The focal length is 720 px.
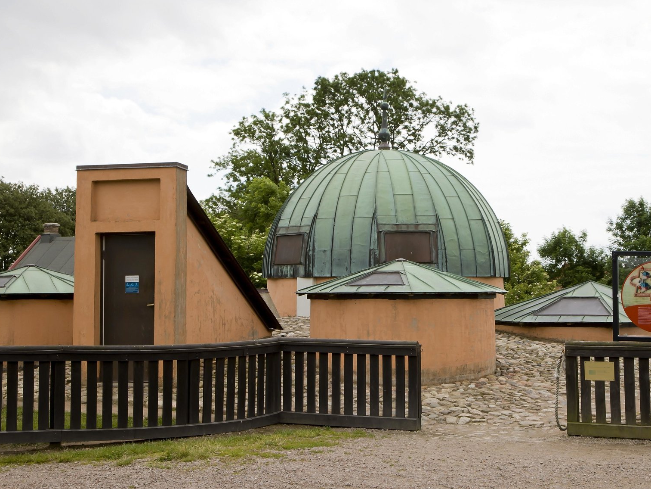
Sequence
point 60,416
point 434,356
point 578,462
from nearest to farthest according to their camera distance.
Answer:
1. point 578,462
2. point 60,416
3. point 434,356

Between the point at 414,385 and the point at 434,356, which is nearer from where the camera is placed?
the point at 414,385

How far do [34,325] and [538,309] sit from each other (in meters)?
11.3

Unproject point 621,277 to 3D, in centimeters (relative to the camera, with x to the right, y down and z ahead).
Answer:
(339, 37, 802)

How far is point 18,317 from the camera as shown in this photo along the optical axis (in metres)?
12.8

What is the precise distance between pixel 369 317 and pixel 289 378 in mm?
4073

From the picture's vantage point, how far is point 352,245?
1857 cm

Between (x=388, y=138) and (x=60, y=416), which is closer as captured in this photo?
(x=60, y=416)

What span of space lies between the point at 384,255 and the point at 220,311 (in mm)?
7228

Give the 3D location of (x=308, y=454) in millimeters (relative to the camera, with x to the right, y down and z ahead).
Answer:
(-140, 1778, 6094)

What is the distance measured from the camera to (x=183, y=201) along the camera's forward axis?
34.0 feet

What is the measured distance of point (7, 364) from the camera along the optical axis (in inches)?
269

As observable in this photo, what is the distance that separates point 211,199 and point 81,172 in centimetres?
2990

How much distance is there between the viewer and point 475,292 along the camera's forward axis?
1184 cm

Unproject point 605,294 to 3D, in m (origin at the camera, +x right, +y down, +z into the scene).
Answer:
(6.82, 1.23, 17.11)

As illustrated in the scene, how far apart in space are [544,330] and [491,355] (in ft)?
16.4

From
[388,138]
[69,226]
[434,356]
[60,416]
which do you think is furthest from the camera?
[69,226]

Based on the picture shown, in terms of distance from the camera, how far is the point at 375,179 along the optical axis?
19467 mm

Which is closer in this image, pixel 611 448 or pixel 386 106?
pixel 611 448

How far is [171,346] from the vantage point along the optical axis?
7162 millimetres

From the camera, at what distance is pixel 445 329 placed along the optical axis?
11721mm

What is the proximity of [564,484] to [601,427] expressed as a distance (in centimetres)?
215

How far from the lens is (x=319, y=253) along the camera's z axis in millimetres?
19056
